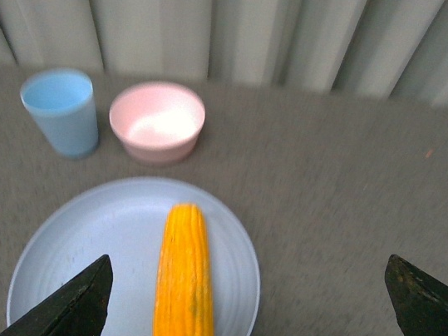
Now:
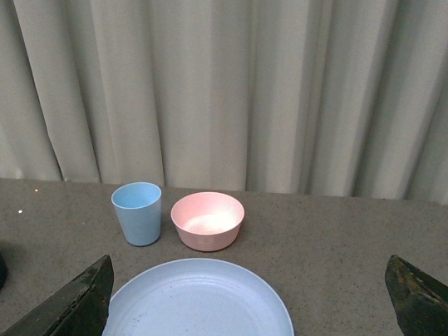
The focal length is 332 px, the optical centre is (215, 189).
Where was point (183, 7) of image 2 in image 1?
out of view
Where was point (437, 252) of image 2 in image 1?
[420, 165]
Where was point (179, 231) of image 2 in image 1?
[122, 140]
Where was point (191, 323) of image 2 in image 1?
[139, 260]
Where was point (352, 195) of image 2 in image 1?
[335, 86]
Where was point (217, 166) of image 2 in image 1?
[171, 46]
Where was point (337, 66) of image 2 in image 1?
out of view
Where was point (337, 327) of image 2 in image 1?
[306, 259]
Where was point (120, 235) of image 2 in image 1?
[46, 141]
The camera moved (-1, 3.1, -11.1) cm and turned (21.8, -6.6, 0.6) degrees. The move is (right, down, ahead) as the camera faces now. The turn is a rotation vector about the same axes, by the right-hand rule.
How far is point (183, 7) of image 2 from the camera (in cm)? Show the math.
Same point in image 1: out of view, so can't triangulate
Estimated depth ≈ 52.3 cm
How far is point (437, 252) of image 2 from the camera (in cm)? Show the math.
Same point in image 1: (420, 165)
Lens distortion: small
Corrected for the turn = (420, 165) rotated by (-21.8, 6.6, -0.6) degrees = (490, 296)
Shift in x = 490 - 437 = 53 px
Pixels from centre = 490 - 215 = 275 px
Depth = (focal length × move right - pixels from centre × move ahead) / shift = (332 × (-1) - 275 × (-11.1)) / 53 = (-332 - (-3052.5)) / 53 = 2720.5 / 53 = 51.3 cm
